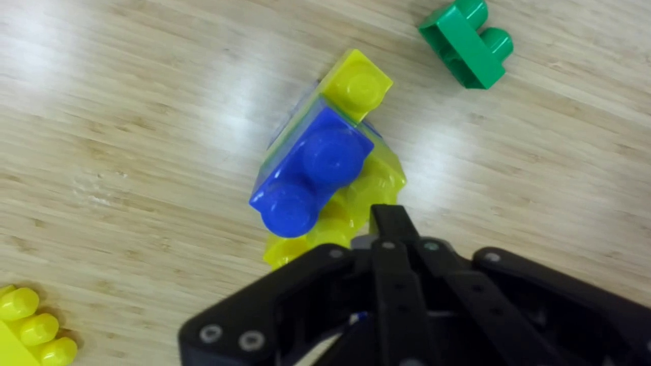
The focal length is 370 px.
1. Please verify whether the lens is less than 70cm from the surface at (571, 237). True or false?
true
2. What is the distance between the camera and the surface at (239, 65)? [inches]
Looks like 11.1in.
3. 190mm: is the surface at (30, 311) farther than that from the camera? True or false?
true
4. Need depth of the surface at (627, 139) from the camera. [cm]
The camera is 32.0cm from the surface at (627, 139).
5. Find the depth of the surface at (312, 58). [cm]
28.3cm or so.
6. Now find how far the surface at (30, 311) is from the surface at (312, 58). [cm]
Around 33.4cm, point to point.
